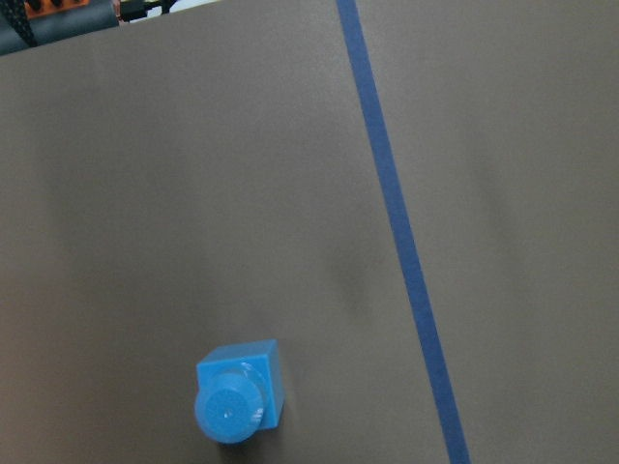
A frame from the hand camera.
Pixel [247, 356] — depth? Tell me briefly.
About 7.7 in.

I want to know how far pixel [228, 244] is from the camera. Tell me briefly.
Roughly 9.2 in from the viewpoint.

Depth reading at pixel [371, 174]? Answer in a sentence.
Its depth is about 9.2 in.

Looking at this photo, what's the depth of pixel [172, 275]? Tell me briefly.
9.2 in from the camera.

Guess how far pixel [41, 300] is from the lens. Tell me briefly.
Approximately 9.2 in.

